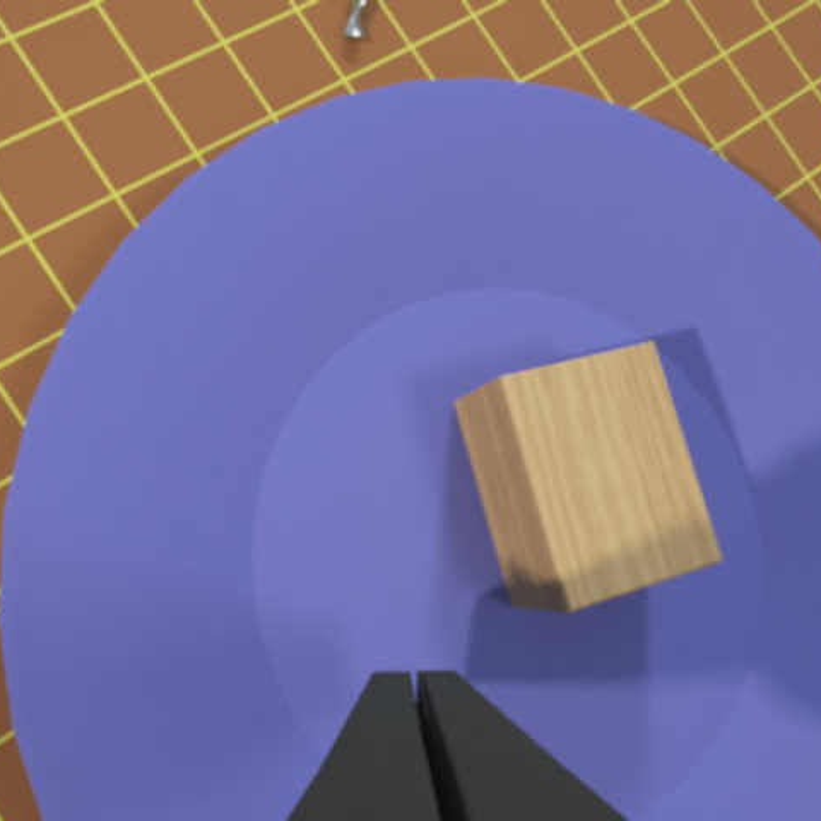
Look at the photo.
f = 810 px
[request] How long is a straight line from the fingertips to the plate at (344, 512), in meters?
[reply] 0.049 m.
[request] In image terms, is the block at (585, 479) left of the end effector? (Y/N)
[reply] N
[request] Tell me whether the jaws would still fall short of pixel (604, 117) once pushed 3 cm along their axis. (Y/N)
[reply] Y
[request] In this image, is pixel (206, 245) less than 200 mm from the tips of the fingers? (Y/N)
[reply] Y
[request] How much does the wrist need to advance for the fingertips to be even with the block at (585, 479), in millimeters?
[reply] 18 mm from the fingertips.
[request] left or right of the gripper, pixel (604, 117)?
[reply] Easy: right.
